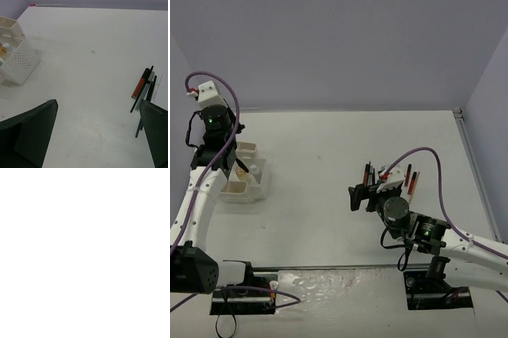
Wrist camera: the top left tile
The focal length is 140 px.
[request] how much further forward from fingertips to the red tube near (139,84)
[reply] 6.6 in
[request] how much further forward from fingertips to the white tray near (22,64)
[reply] 10.0 in
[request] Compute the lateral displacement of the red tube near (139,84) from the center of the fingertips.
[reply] 4.5 in to the right
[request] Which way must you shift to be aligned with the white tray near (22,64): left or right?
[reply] left
